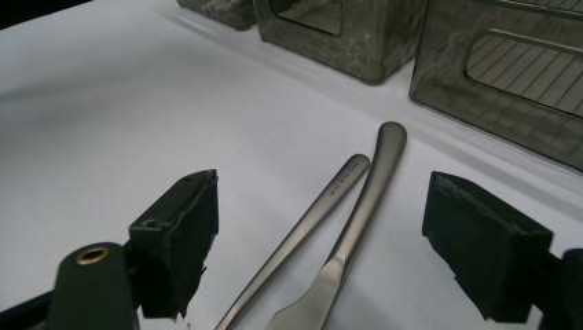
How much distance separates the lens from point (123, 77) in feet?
0.987

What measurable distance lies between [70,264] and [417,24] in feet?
0.834

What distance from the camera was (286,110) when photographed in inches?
9.03

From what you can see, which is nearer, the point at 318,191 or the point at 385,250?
the point at 385,250

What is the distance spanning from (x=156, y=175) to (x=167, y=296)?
0.152m

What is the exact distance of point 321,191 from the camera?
0.176m

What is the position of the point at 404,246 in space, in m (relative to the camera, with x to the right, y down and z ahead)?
(0.056, 0.040, 0.147)

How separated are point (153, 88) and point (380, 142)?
0.214 metres

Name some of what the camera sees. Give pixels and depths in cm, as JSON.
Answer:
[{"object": "fork handle", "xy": [303, 227], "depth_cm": 16.1}, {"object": "knife", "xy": [369, 189], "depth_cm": 16.7}]

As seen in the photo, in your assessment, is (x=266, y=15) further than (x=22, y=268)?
Yes

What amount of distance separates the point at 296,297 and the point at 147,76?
10.32 inches

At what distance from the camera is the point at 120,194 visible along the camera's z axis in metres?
0.197

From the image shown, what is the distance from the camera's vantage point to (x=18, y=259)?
0.174 metres

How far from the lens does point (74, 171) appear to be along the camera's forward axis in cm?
21.8

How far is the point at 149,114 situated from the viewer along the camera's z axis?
0.252m

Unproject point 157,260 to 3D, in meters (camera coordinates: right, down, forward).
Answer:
(-0.029, 0.021, 0.065)

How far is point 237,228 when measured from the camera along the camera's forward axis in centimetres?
16.7

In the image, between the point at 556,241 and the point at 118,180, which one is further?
the point at 118,180
